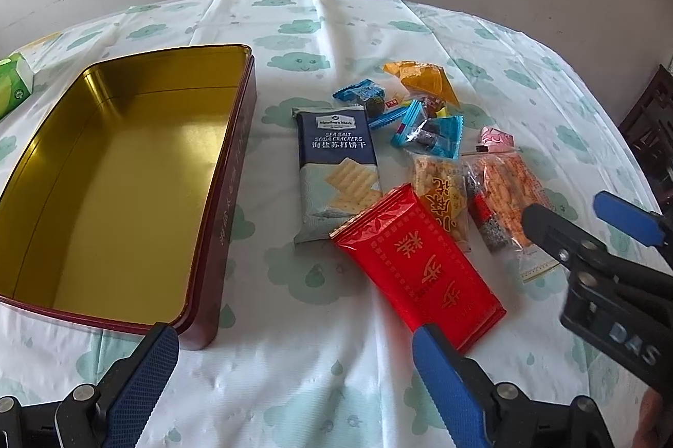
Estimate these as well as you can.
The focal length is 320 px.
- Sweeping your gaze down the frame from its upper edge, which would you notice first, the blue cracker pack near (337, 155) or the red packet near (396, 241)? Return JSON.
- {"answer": "the blue cracker pack"}
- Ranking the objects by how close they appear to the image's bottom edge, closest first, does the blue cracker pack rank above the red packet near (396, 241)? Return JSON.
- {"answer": "no"}
